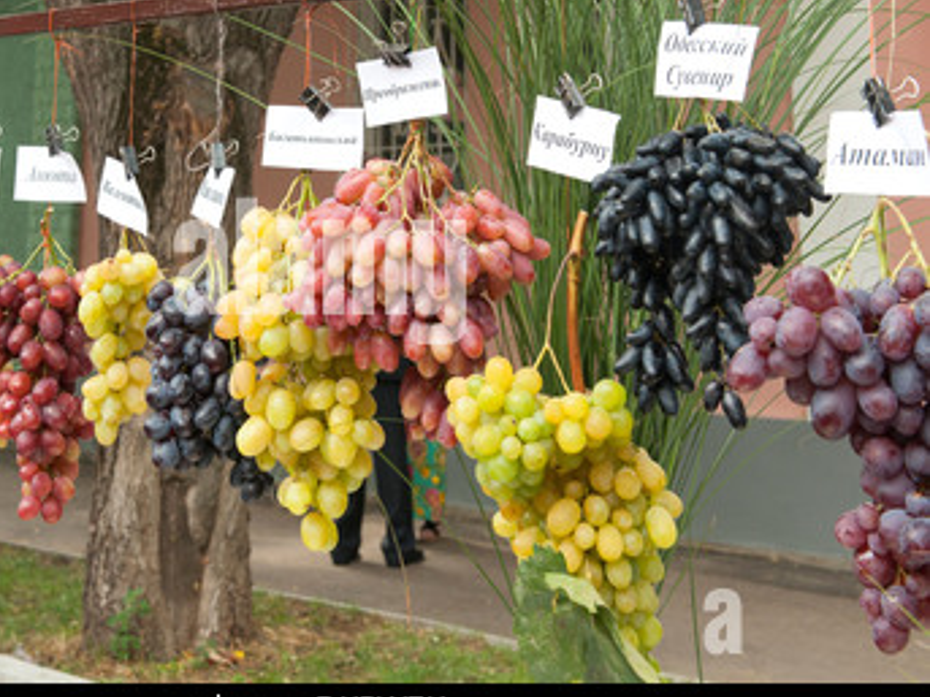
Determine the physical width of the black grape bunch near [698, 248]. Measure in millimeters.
175 millimeters
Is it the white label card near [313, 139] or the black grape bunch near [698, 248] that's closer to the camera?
The black grape bunch
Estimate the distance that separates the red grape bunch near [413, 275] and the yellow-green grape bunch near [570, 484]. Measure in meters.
0.254 meters
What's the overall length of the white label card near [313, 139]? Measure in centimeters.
10.7 centimeters
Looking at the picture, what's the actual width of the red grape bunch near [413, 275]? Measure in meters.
0.259 meters
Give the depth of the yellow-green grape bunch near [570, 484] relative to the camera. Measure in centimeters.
164.8 centimeters
